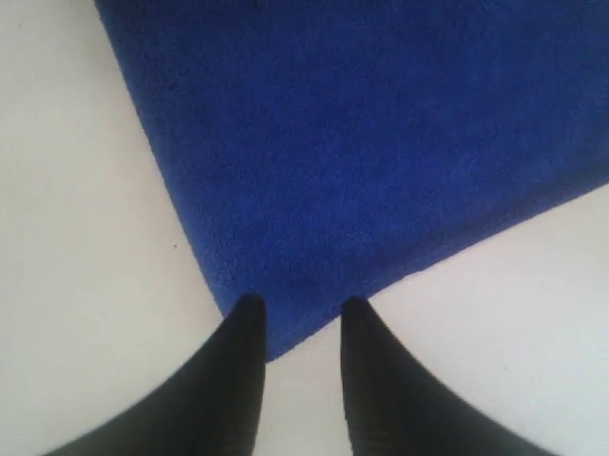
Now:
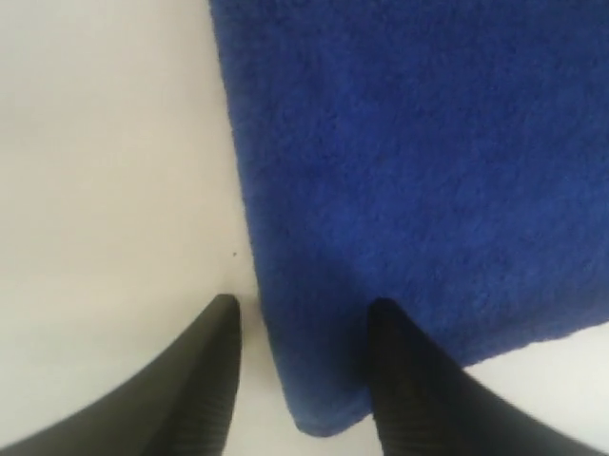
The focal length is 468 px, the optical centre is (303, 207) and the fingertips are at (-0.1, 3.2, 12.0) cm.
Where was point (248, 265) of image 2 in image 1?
[187, 250]
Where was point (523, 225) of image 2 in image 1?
[376, 195]
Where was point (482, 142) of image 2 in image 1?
[333, 143]
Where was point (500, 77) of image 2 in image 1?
[336, 98]
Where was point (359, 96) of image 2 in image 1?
[239, 125]
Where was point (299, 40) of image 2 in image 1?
[188, 96]
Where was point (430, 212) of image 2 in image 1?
[308, 195]
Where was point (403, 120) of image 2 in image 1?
[274, 136]
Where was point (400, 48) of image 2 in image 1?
[260, 91]
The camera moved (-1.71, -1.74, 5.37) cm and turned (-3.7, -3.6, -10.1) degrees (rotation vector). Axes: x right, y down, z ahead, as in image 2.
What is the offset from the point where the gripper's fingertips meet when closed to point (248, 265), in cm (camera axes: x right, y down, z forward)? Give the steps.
Match in image 1: (187, 250)
Lens distortion: small
Corrected for the turn = (187, 250) rotated by (3.7, 3.6, 10.1) degrees = (215, 201)
Parallax in y = 201 - 265 = -64 px
Pixels from centre = 201 - 207 = -6 px
Depth = (focal length * move down - pixels from centre * move ahead) / parallax = (468 * (-1.74) - (-6) * 5.37) / (-64) = (-814.32 - (-32.22)) / (-64) = -782.1 / (-64) = 12.2 cm
Right of the camera = (x - centre x) * depth / focal length = (248 - 303) * 12.2 / 468 = -1.4 cm
Down from the camera = (y - centre y) * depth / focal length = (265 - 207) * 12.2 / 468 = 1.5 cm
Offset = (right, down, depth) - fingertips = (-1.4, 1.5, 12.2) - (-0.1, 3.2, 12.0) = (-1.3, -1.7, 0.2) cm
If I closed now, would that point be between the fingertips? maybe
